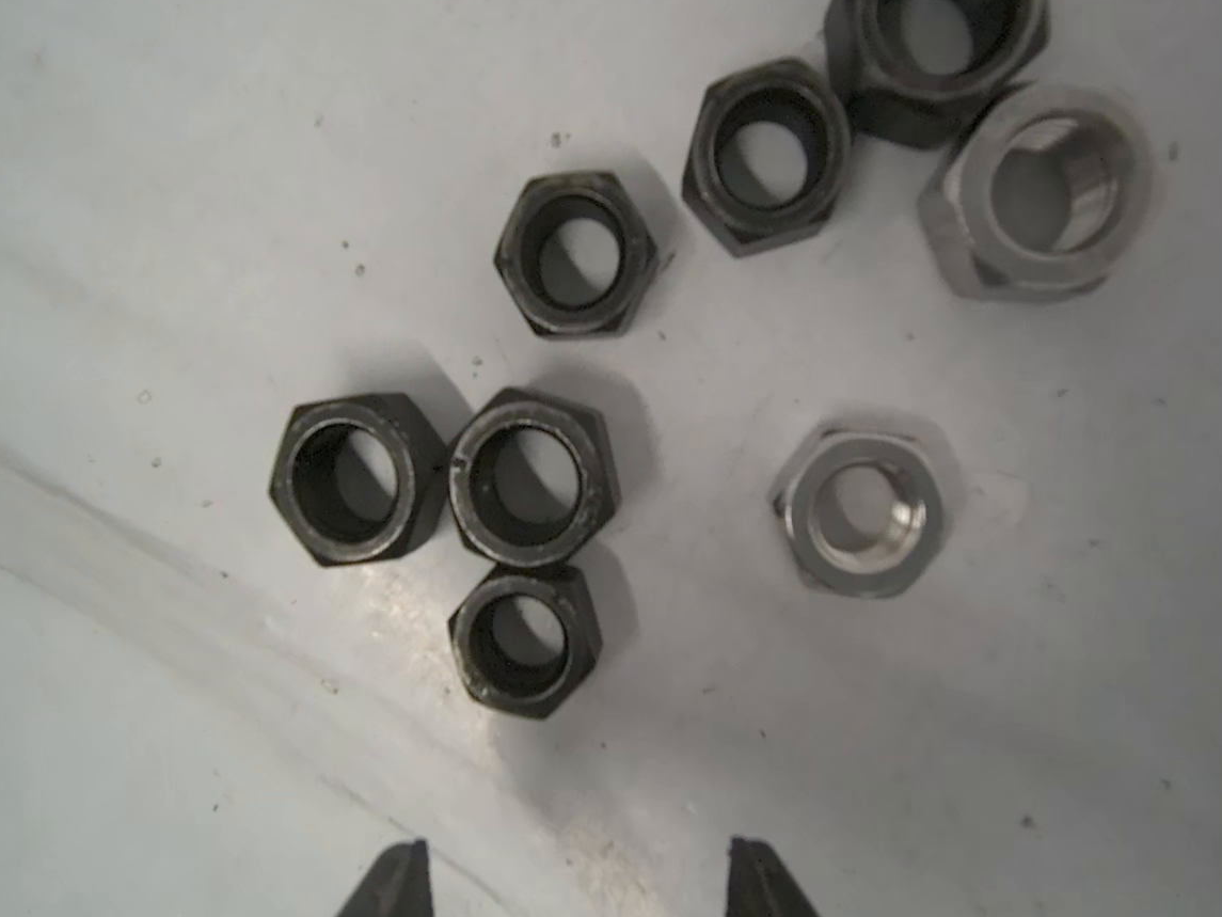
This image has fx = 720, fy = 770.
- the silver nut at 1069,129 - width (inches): 1
